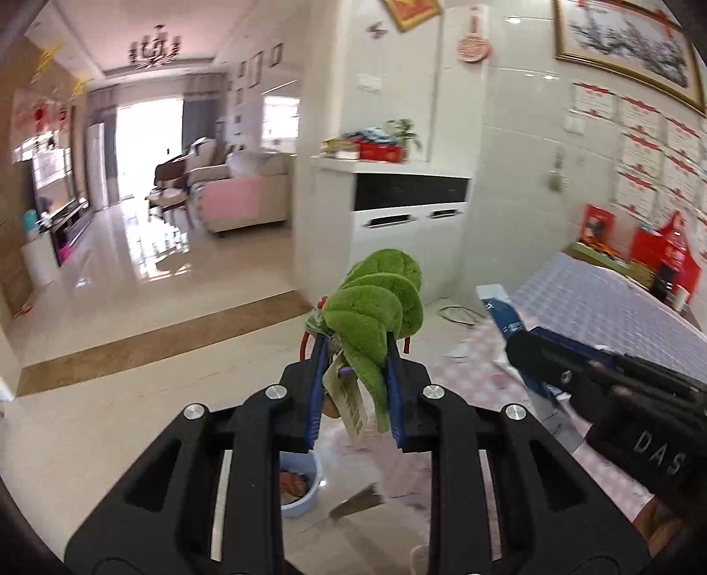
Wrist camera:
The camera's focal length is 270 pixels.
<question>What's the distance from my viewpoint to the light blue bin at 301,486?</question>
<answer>0.625 m</answer>
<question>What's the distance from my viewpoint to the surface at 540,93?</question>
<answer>0.974 m</answer>
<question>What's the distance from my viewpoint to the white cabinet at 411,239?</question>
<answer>1.327 m</answer>
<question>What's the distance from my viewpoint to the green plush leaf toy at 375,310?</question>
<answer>0.112 m</answer>
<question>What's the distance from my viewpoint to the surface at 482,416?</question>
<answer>0.072 m</answer>
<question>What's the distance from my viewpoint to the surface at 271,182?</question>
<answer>2.512 m</answer>
